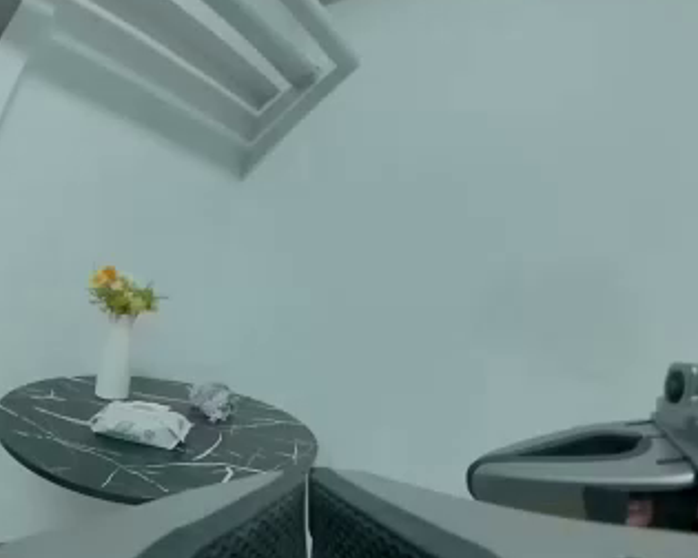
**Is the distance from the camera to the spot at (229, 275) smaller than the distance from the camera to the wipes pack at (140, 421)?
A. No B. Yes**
A.

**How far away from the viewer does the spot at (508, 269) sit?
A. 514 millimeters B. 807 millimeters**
B.

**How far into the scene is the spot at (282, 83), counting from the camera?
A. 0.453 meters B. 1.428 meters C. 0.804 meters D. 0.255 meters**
B.

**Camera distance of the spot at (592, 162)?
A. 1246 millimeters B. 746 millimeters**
B.

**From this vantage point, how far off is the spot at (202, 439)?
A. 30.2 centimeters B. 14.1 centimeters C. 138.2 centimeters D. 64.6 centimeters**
D.

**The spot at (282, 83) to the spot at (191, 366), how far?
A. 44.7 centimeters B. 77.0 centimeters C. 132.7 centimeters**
C.

